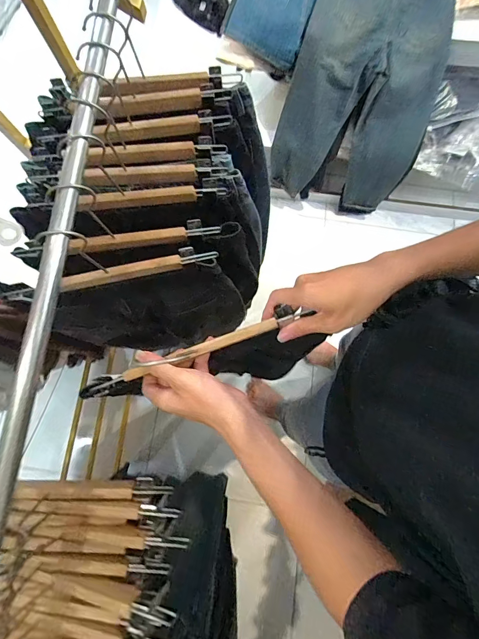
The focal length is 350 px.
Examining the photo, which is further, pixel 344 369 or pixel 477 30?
pixel 477 30

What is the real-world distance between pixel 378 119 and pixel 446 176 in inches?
14.02

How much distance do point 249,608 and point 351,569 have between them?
1241 mm

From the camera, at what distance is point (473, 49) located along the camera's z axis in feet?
3.46

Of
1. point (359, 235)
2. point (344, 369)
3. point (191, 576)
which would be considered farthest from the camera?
point (359, 235)

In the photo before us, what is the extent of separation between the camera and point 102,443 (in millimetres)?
1458

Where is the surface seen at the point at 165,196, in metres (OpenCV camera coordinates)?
(-0.108, -0.183, 0.493)

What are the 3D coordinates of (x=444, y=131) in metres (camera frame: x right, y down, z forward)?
(0.738, -0.685, 1.196)

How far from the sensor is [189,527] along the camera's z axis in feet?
2.94

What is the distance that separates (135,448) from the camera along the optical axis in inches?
54.88

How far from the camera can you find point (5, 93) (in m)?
1.99

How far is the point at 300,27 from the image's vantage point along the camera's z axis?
1.01 m

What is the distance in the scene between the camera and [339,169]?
1.35 m

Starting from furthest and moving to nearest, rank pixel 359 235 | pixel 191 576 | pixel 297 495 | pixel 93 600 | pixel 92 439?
pixel 359 235, pixel 92 439, pixel 191 576, pixel 93 600, pixel 297 495

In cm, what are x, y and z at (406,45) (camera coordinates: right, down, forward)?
(53.1, -87.6, 102.3)

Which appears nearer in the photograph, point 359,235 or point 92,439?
point 92,439

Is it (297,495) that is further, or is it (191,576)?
(191,576)

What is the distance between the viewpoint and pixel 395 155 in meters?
1.27

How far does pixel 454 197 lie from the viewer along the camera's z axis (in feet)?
5.01

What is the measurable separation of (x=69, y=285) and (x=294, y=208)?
1.25 m

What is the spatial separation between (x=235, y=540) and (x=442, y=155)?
5.191 ft

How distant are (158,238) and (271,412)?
3.421 ft

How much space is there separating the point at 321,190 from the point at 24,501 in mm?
1410
